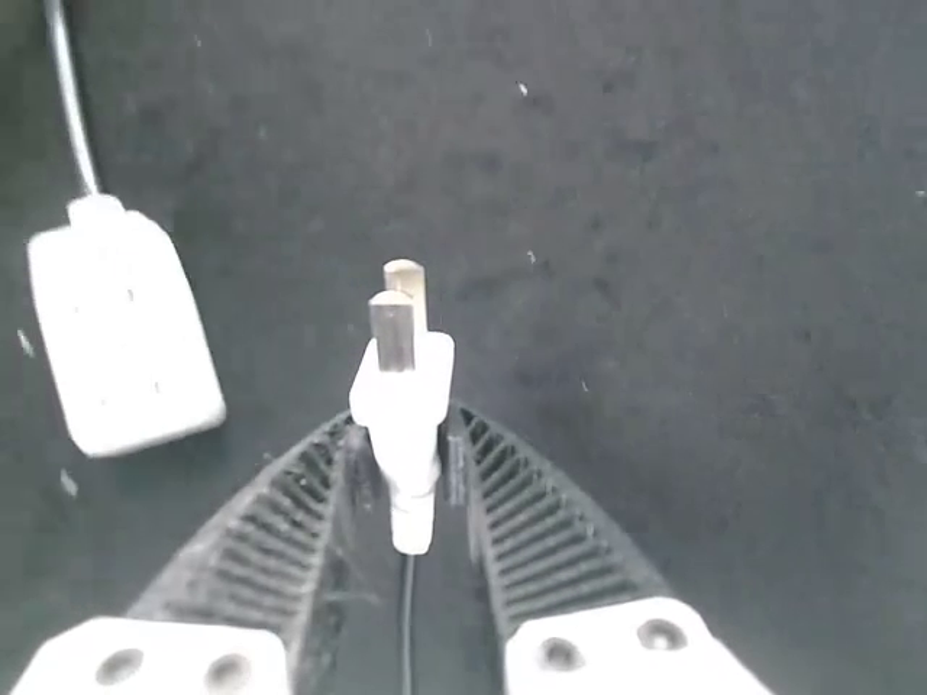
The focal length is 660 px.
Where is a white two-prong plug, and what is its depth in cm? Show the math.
Position in the image: (403, 382)
Edges: (350, 399), (446, 412)
Span in pixels = √((446 - 350)² + (412 - 399)²) = 97 px
True span ≈ 1.7 cm
Distance from the camera = focal length · true span / span in pixels = 660 · 1.7 / 97 = 11.6 cm
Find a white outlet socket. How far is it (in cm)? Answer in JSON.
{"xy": [123, 340], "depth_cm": 15.0}
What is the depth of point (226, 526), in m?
0.09
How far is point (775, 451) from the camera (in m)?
0.18
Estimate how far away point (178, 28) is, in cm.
17.5
